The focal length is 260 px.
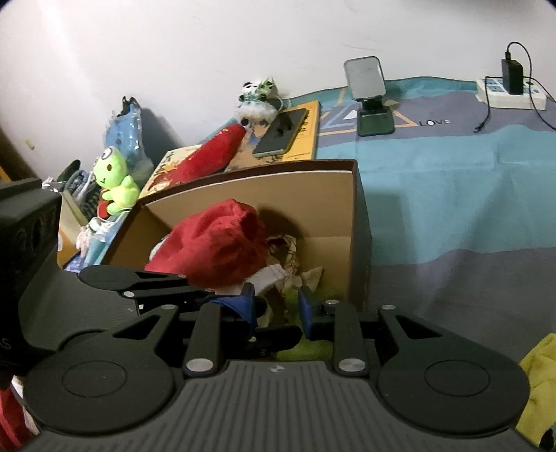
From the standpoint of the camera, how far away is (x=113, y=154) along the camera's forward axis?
0.56 m

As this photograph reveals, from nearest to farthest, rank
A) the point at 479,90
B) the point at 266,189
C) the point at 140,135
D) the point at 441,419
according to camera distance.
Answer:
the point at 441,419 → the point at 266,189 → the point at 479,90 → the point at 140,135

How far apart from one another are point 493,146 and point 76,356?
0.48 metres

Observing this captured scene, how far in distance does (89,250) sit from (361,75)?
0.76 m

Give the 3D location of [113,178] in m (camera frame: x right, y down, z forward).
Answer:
(-0.439, -0.128, 0.581)

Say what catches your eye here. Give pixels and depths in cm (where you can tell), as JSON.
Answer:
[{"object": "green plush frog", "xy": [116, 181], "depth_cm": 59.2}, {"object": "yellow cloth", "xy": [539, 376]}]

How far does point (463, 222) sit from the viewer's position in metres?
0.24

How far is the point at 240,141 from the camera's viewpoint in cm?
56.9

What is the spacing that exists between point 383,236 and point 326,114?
0.36 metres

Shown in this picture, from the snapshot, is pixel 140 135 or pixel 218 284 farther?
pixel 140 135

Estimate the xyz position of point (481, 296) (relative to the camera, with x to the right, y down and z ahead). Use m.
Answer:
(0.202, 0.068, 0.192)

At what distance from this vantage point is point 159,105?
66.7 centimetres

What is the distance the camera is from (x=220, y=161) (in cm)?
52.7

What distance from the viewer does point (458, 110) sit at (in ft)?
1.23

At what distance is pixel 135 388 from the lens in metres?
0.04

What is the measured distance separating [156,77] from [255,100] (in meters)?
0.33

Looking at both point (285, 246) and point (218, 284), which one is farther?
point (285, 246)

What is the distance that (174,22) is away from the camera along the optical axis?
1.472 ft
